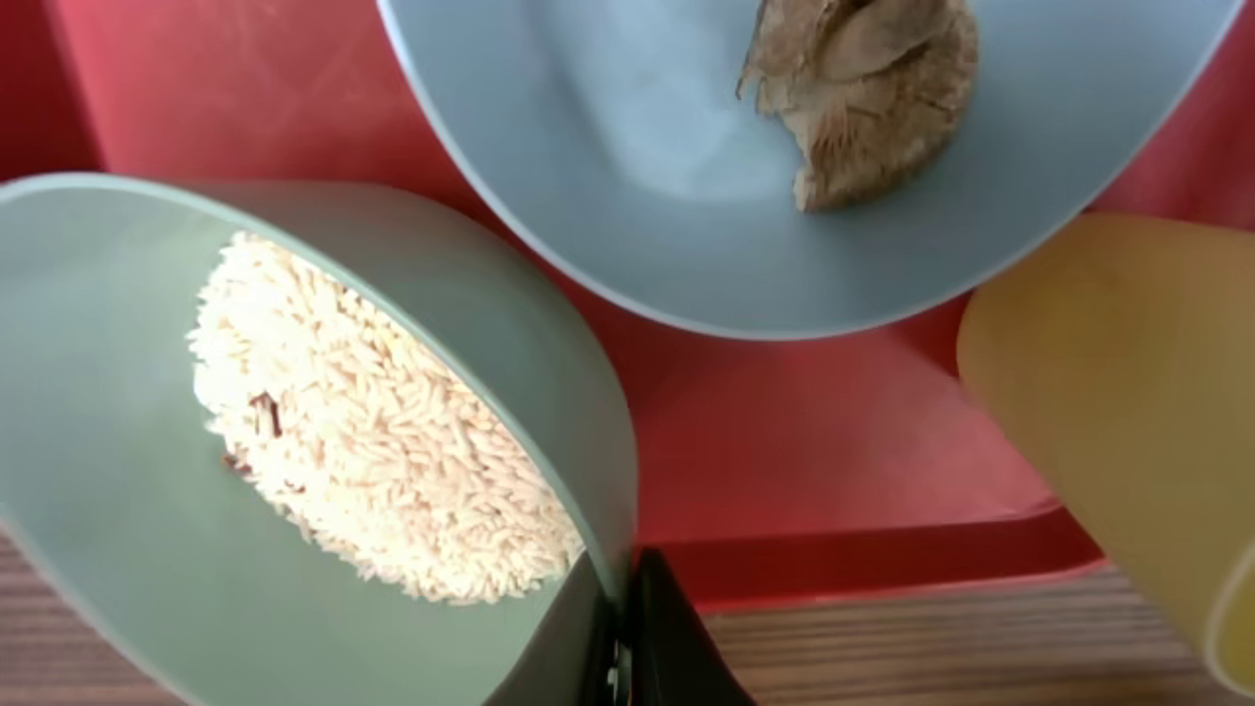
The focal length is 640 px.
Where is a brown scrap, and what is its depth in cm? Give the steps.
Location: (861, 89)
Edges: (757, 105), (965, 105)
Apparent size = 965 - 757 = 208 px
Actual size: about 3.6 cm
Distance from the camera = focal length * actual size / apparent size = 640 * 3.6 / 208 = 11.1 cm
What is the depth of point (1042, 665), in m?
0.255
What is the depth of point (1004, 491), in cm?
19.9
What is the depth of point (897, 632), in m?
0.230
